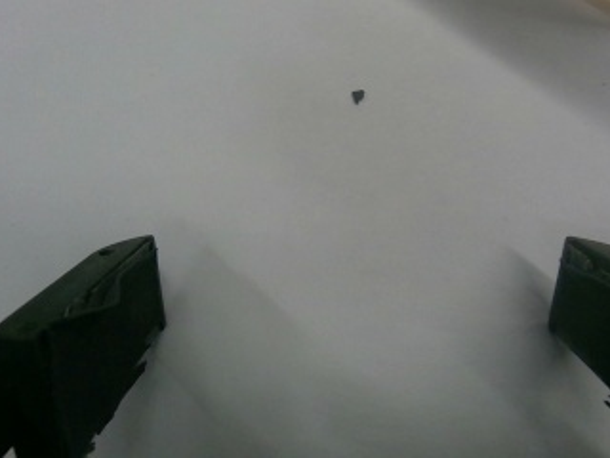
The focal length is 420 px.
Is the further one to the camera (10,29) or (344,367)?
(10,29)

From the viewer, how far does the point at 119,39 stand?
131mm

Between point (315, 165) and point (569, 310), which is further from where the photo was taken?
point (315, 165)

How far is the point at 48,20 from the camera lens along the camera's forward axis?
134mm

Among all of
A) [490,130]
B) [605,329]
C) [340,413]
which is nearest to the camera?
[605,329]

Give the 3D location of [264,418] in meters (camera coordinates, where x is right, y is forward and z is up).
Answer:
(-0.009, 0.097, -0.044)

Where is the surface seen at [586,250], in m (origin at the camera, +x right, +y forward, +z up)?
(0.054, 0.077, -0.004)

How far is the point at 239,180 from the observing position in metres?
0.115

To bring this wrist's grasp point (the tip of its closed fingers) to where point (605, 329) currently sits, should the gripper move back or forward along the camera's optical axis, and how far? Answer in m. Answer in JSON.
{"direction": "back", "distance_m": 0.041}

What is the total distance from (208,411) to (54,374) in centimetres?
4.7

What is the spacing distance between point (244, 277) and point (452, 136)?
70 mm

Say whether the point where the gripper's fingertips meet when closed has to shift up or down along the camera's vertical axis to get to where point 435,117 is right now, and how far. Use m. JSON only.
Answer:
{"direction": "up", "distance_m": 0.039}

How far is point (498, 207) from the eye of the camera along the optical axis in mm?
110

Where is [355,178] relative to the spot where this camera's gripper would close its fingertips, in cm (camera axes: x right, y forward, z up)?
(0.1, 0.2, 2.0)

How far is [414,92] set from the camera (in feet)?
0.399

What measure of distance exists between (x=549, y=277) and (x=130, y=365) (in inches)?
3.83

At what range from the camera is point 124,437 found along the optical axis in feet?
0.309

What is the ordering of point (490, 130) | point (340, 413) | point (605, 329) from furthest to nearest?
point (490, 130) → point (340, 413) → point (605, 329)

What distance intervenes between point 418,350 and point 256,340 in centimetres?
4.0

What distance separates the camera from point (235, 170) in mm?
116

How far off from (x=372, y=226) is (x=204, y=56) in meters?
0.074

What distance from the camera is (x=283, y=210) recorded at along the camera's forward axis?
112 millimetres

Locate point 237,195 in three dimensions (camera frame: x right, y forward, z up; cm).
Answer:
(-1.8, 11.3, 0.9)

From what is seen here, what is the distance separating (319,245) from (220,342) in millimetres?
35

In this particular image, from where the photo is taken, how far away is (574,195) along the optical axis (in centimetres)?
11.0

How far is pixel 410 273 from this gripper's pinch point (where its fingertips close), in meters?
0.017

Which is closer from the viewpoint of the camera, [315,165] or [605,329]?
[605,329]
